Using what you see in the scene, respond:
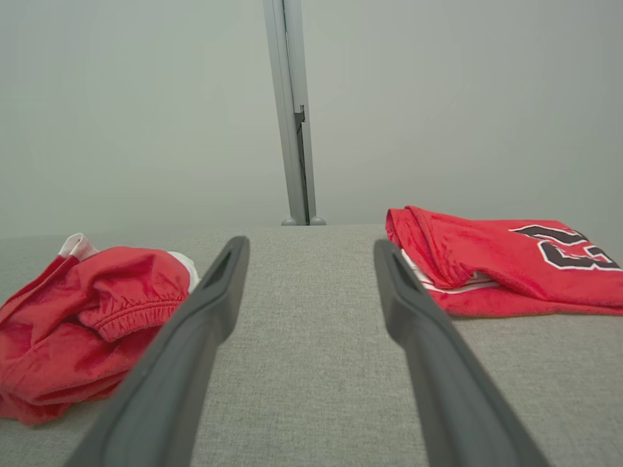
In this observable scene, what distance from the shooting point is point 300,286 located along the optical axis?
324mm

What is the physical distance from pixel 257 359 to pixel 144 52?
68.7 centimetres

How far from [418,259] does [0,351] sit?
13.11 inches

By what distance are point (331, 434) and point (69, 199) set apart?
37.19 inches

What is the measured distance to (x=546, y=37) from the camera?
547mm

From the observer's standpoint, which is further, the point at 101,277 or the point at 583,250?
the point at 583,250

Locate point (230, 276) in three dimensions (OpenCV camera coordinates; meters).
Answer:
(-0.022, 0.012, 0.087)

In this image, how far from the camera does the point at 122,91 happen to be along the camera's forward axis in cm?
68.6

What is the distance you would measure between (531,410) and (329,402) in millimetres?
131

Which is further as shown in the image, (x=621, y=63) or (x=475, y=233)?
(x=621, y=63)

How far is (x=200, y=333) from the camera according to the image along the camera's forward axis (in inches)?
2.83

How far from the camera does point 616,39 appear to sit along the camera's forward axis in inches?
20.87

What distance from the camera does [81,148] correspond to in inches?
29.95

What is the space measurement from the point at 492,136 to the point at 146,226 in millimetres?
855

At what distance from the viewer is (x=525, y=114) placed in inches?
24.03

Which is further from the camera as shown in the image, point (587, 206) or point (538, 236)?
point (587, 206)

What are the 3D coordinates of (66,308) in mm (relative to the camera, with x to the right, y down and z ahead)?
(-166, 51, 213)

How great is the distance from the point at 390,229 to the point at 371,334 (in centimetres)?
15.6

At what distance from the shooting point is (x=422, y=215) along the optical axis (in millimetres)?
373

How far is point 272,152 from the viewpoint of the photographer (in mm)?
711

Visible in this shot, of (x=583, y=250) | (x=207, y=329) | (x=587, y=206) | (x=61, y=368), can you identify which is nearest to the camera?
(x=207, y=329)

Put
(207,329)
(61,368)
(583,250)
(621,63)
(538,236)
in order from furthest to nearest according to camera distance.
1. (621,63)
2. (538,236)
3. (583,250)
4. (61,368)
5. (207,329)

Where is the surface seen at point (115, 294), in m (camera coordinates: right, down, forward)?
(-0.133, 0.041, 0.214)
